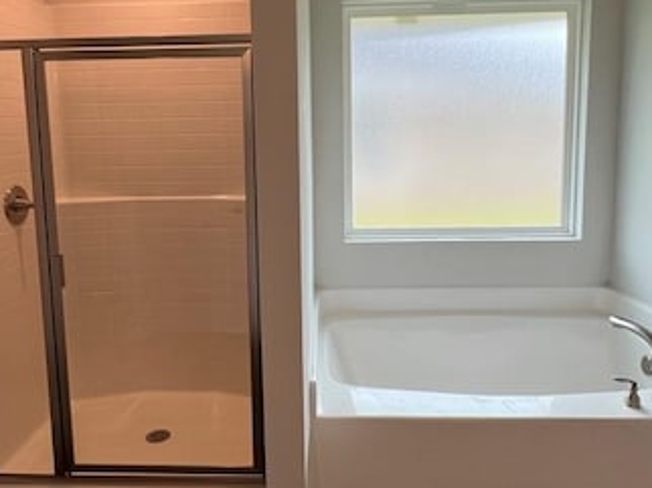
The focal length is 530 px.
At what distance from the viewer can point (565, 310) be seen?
8.56 feet

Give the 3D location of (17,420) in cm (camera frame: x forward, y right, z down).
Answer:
(214, -124, 69)

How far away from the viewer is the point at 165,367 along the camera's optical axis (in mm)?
2609

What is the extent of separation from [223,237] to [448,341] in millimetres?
1143

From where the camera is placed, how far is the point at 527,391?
2490mm

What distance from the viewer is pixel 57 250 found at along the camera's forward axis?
73.6 inches

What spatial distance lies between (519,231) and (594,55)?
880 mm

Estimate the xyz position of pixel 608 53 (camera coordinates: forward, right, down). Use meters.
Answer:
(2.40, 1.29, -0.88)

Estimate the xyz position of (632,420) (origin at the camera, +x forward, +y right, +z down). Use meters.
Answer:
(1.68, 0.92, 0.52)

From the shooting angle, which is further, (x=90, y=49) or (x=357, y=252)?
(x=357, y=252)

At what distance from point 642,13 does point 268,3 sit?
5.99 feet

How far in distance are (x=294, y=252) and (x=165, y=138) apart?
141 cm

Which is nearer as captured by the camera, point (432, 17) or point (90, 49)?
point (90, 49)

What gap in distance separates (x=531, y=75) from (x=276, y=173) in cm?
173

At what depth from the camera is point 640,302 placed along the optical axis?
2.39 m

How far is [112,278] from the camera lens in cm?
245

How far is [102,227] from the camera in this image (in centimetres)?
244

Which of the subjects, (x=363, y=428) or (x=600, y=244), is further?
(x=600, y=244)

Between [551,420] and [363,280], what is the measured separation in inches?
45.5

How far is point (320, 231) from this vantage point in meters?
2.61

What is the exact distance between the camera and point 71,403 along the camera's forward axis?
6.68ft
